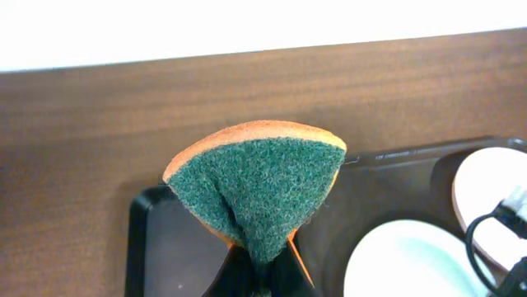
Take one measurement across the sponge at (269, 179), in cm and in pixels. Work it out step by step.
Real span ≈ 3.9 cm
Edges: (215, 134), (311, 215)
Span in pixels = √((311 − 215)² + (215 − 134)²) = 126 px
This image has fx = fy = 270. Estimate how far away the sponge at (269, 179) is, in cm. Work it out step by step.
Depth = focal length × real span / span in pixels = 270 × 3.9 / 126 = 8.4 cm
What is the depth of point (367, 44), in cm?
53.0
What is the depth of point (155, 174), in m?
0.372
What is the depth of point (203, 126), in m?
0.414
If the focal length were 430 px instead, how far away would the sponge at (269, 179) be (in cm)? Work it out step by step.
Depth = focal length × real span / span in pixels = 430 × 3.9 / 126 = 13.3 cm
